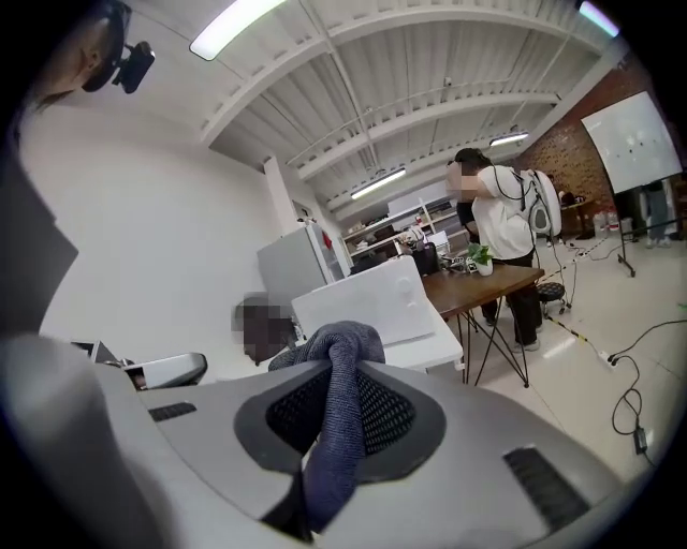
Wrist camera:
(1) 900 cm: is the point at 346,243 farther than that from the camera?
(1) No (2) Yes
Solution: 1
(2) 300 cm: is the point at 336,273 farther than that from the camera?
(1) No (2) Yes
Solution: 1
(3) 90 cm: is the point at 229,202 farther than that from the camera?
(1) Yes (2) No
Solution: 1
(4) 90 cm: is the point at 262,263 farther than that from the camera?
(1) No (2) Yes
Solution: 2
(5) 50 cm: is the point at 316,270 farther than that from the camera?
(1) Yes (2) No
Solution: 1
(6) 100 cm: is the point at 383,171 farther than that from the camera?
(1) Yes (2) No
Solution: 1
